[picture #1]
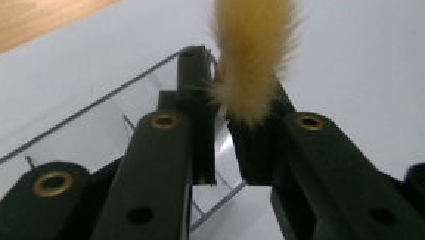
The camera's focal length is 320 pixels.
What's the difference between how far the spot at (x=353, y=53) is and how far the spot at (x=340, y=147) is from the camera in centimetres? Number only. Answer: 21.5
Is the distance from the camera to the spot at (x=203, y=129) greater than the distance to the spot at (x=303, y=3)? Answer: no
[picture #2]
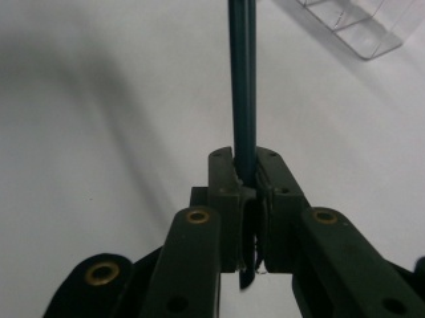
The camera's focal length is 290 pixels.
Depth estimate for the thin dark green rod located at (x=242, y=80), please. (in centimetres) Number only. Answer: 8.4
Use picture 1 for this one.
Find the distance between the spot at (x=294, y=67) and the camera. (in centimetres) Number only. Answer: 27.3
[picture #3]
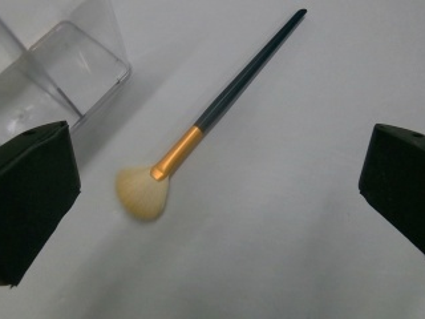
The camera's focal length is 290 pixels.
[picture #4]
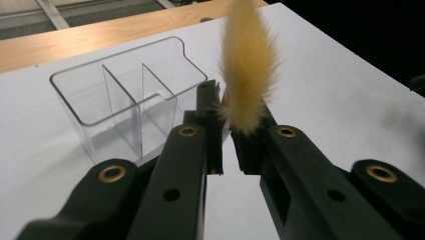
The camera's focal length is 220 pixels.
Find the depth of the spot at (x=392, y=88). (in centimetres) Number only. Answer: 48.0
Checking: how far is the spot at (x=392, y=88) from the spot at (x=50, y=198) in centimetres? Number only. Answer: 63.6
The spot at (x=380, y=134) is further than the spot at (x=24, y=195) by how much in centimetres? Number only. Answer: 17.4
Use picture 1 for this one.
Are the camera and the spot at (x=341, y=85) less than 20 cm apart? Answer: no
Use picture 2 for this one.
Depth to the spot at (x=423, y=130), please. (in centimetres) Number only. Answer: 22.3
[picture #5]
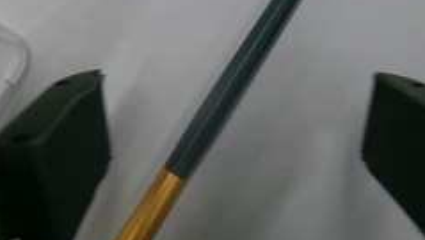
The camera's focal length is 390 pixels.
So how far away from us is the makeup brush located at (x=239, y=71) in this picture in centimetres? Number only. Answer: 11.5
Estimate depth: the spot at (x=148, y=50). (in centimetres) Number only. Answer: 11.7
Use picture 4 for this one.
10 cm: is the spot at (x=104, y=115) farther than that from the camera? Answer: yes
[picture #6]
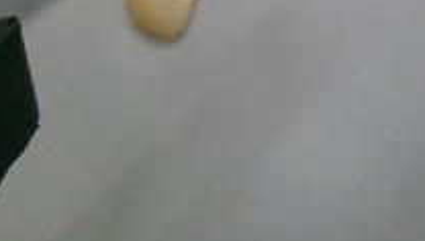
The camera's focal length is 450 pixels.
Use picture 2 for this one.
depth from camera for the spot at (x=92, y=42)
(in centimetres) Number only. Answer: 23.3
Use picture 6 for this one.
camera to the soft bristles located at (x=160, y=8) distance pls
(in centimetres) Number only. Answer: 17.1
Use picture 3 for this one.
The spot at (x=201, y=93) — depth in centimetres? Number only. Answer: 17.1
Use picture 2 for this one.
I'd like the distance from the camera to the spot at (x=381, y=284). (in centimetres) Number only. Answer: 5.1
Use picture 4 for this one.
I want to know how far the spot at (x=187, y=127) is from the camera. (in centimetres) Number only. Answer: 8.5
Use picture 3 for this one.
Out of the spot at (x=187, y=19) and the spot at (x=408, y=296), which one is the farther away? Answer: spot at (x=187, y=19)
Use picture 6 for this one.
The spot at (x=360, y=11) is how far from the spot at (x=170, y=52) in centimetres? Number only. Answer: 8.2
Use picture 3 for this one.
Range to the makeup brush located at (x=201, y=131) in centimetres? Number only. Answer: 15.9
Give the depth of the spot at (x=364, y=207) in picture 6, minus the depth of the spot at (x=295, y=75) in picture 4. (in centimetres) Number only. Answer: -26.0
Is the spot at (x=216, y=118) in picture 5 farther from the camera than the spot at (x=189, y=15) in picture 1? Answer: no
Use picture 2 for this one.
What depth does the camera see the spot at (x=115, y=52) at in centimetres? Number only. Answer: 23.0
